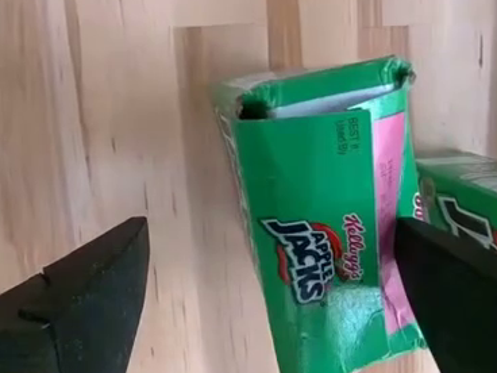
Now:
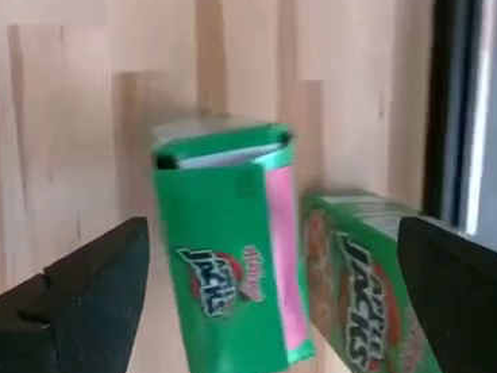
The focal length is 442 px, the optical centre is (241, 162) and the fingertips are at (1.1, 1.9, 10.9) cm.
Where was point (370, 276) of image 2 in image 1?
[489, 248]
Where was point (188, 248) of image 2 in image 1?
[278, 220]
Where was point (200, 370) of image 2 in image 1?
[293, 366]
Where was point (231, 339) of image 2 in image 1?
[328, 328]
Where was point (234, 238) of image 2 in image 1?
[333, 204]
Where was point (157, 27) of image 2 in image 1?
out of view
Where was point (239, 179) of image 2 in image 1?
[342, 129]
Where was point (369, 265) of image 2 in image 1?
[487, 235]
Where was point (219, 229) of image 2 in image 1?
[315, 193]
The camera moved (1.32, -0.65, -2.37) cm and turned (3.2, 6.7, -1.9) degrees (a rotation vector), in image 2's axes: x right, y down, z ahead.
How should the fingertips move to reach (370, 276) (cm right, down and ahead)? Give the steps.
Match in image 1: (489, 248)
Lens distortion: small
Without the rotation = (489, 248) rotated by (-3.2, -6.7, 1.9) degrees = (424, 275)
Shift in x = 424 − 370 = 54 px
Pixels from centre = 424 − 241 = 183 px
Depth = (focal length × move right − pixels from centre × move ahead) ÷ shift = (442 × 1.32 − 183 × (-2.37)) ÷ 54 = (583.44 − (-433.71)) ÷ 54 = 1017.15 ÷ 54 = 18.8 cm
Right of the camera = (x − centre x) × depth ÷ focal length = (370 − 241) × 18.8 ÷ 442 = 5.5 cm
Down from the camera = (y − centre y) × depth ÷ focal length = (276 − 162) × 18.8 ÷ 442 = 4.8 cm
From the fingertips = (right, down, depth) − fingertips = (5.5, 4.8, 18.8) − (1.1, 1.9, 10.9) = (4.4, 2.9, 7.9) cm
Between the fingers? no
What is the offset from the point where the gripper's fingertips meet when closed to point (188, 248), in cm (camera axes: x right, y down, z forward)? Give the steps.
Match in image 1: (278, 220)
Lens distortion: small
Without the rotation = (278, 220) rotated by (-3.2, -6.7, 1.9) degrees = (224, 246)
Shift in x = 224 − 188 = 36 px
Pixels from centre = 224 − 241 = -17 px
Depth = (focal length × move right − pixels from centre × move ahead) ÷ shift = (442 × 1.32 − (-17) × (-2.37)) ÷ 36 = (583.44 − 40.29) ÷ 36 = 543.15 ÷ 36 = 15.1 cm
Right of the camera = (x − centre x) × depth ÷ focal length = (188 − 241) × 15.1 ÷ 442 = -1.8 cm
Down from the camera = (y − centre y) × depth ÷ focal length = (248 − 162) × 15.1 ÷ 442 = 2.9 cm
From the fingertips = (right, down, depth) − fingertips = (-1.8, 2.9, 15.1) − (1.1, 1.9, 10.9) = (-2.9, 1.0, 4.2) cm
Between the fingers? no
